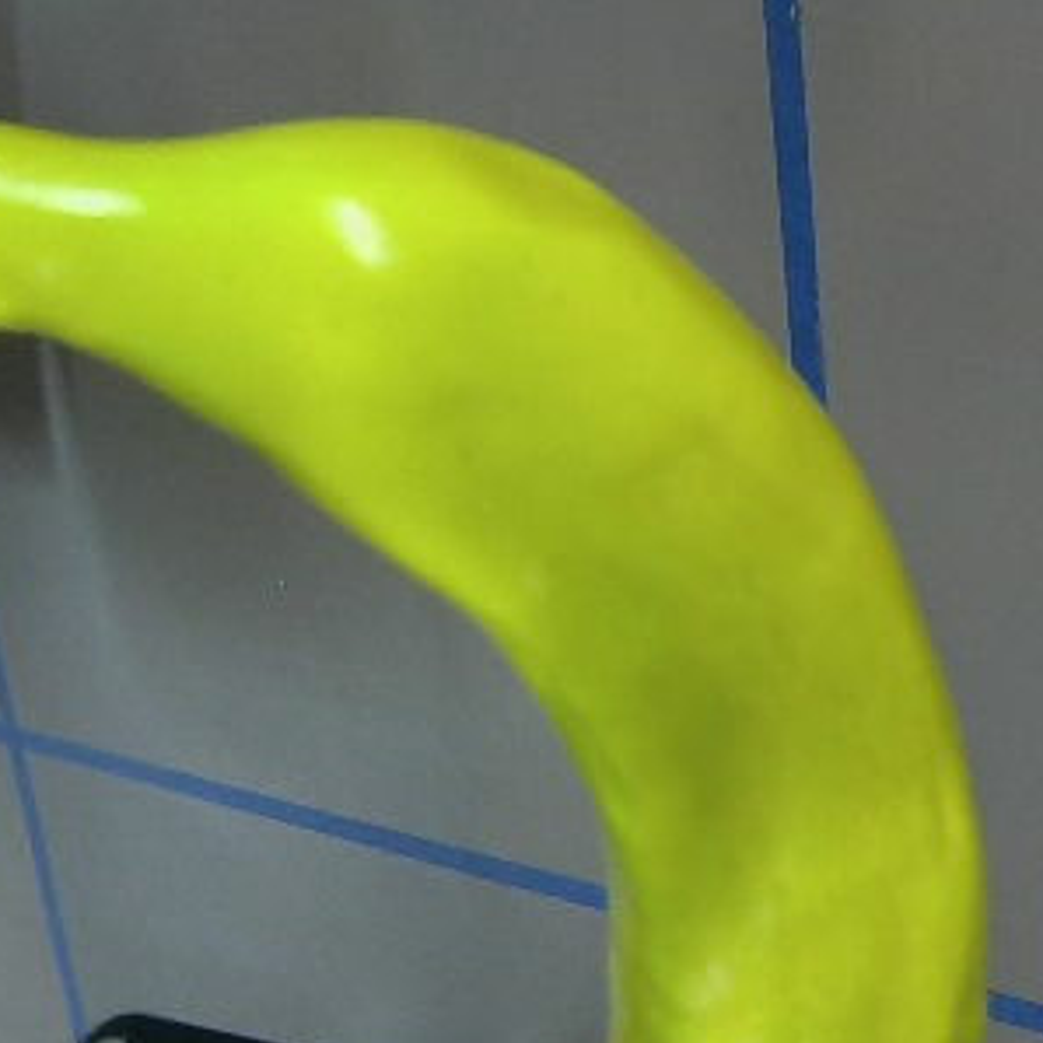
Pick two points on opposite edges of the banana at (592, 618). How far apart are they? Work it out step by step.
Actual size ≈ 11.5 cm
Endpoints: (102, 140), (981, 998)
Size in the image = √((981 − 102)² + (998 − 140)²) = 1228 px
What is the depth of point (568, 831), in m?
0.551
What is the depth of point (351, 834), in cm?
61.1
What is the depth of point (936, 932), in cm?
14.9
